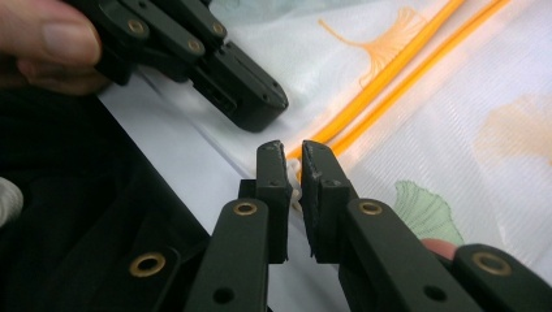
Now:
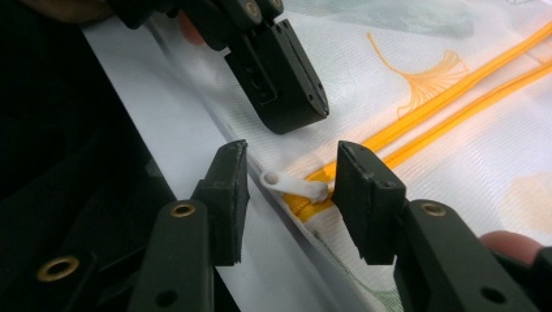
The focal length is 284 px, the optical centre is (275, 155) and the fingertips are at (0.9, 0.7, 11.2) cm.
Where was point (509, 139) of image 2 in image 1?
[482, 72]
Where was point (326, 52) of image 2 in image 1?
[286, 49]
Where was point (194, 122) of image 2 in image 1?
[189, 142]
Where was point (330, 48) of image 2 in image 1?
[289, 44]
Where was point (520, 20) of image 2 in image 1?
out of view
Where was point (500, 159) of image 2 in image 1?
[473, 94]
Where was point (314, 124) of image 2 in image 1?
[281, 116]
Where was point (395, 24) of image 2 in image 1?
[346, 1]
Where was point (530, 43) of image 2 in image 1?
out of view
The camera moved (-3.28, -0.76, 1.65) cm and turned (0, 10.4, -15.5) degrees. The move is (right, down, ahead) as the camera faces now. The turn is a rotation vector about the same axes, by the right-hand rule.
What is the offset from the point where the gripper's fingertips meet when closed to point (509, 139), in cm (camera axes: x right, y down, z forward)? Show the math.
Same point in image 1: (482, 72)
Lens distortion: small
Corrected for the turn = (482, 72) rotated by (0, -10.4, 15.5) degrees = (424, 127)
Parallax in x = 424 - 509 = -85 px
Pixels from centre = 424 - 275 = 149 px
Depth = (focal length * move right - pixels from centre * move ahead) / parallax = (284 * (-3.28) - 149 * 1.65) / (-85) = (-931.52 - 245.85) / (-85) = -1177.37 / (-85) = 13.9 cm
Right of the camera = (x - centre x) * depth / focal length = (509 - 275) * 13.9 / 284 = 11.5 cm
Down from the camera = (y - centre y) * depth / focal length = (139 - 155) * 13.9 / 284 = -0.8 cm
From the fingertips = (right, down, depth) - fingertips = (11.5, -0.8, 13.9) - (0.9, 0.7, 11.2) = (10.6, -1.5, 2.7) cm
Would the fingertips close on that exact spot? no
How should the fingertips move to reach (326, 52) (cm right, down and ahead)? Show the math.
Same point in image 1: (286, 49)
Lens distortion: small
Corrected for the turn = (286, 49) rotated by (0, -10.4, 15.5) degrees = (263, 49)
Parallax in x = 263 - 326 = -63 px
Pixels from centre = 263 - 275 = -12 px
Depth = (focal length * move right - pixels from centre * move ahead) / parallax = (284 * (-3.28) - (-12) * 1.65) / (-63) = (-931.52 - (-19.8)) / (-63) = -911.72 / (-63) = 14.5 cm
Right of the camera = (x - centre x) * depth / focal length = (326 - 275) * 14.5 / 284 = 2.6 cm
Down from the camera = (y - centre y) * depth / focal length = (52 - 155) * 14.5 / 284 = -5.3 cm
From the fingertips = (right, down, depth) - fingertips = (2.6, -5.3, 14.5) - (0.9, 0.7, 11.2) = (1.7, -6.0, 3.3) cm
Would the fingertips close on that exact spot? no
